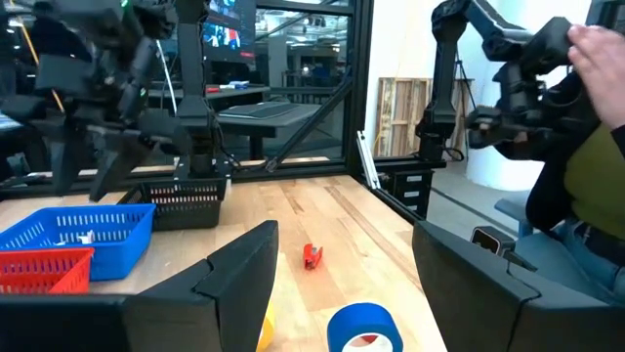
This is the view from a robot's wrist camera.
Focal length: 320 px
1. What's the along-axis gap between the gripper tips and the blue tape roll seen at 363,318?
11.2cm.
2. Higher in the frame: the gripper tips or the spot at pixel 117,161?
The spot at pixel 117,161.
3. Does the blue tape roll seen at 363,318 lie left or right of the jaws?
Right.
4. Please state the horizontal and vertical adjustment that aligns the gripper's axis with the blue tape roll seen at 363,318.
Right 3.0cm; down 14.5cm.
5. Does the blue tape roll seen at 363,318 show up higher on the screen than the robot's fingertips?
No.
